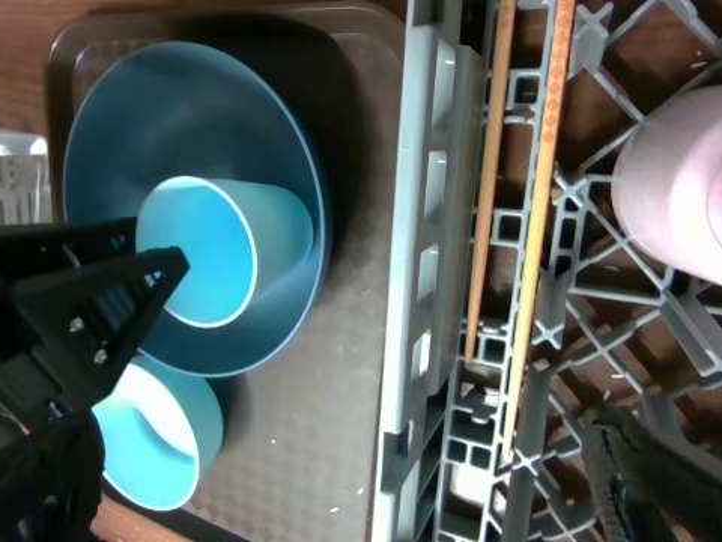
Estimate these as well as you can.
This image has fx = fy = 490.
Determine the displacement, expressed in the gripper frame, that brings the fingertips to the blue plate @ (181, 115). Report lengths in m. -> 0.103 m left, 0.029 m up and 0.267 m forward, gripper frame.
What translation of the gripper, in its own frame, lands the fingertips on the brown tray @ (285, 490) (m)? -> Using the gripper's own axes, the move from the fingertips to the brown tray @ (285, 490) is 0.038 m left, 0.237 m down and 0.196 m forward.
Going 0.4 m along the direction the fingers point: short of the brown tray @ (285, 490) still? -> No.
